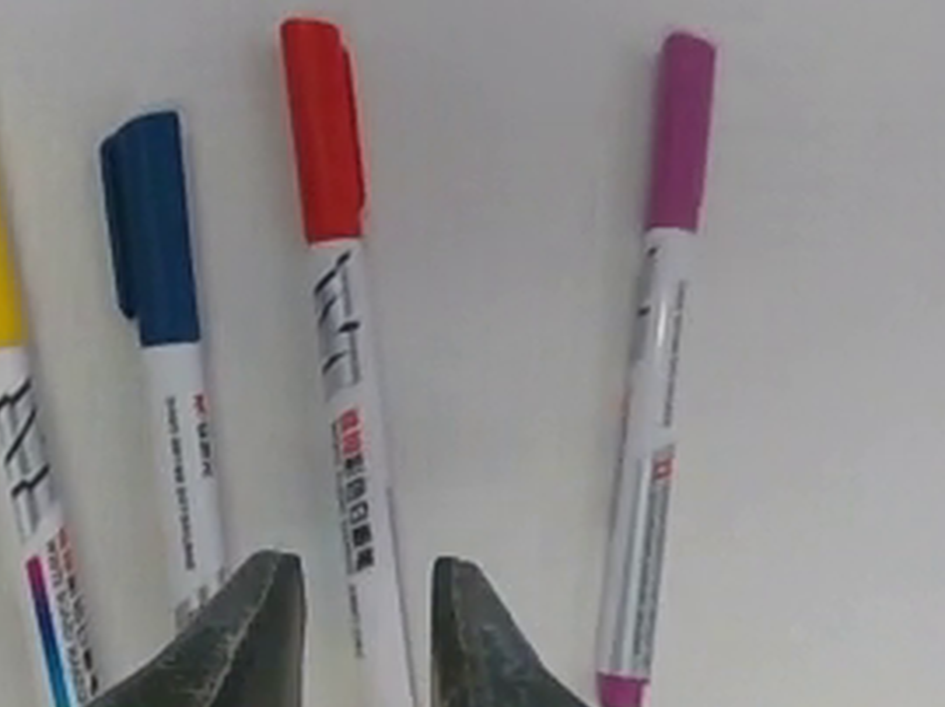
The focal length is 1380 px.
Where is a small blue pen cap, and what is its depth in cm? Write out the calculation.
Location: (141, 162)
Endpoints: (138, 118), (159, 344)
Span in the image = sqrt((159 - 138)**2 + (344 - 118)**2) = 227 px
True span ~ 4.0 cm
Distance from the camera = focal length * true span / span in the image = 1380 * 4.0 / 227 = 24.3 cm
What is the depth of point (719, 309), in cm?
30.0
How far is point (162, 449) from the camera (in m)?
0.251
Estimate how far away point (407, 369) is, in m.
0.272
